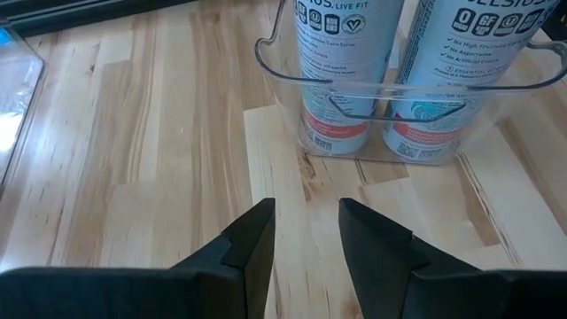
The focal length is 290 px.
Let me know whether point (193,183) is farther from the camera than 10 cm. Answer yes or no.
Yes
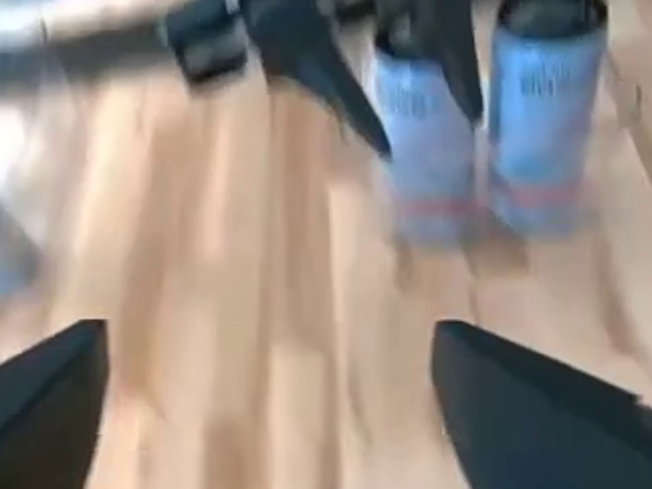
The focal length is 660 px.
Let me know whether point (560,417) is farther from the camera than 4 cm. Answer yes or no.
Yes
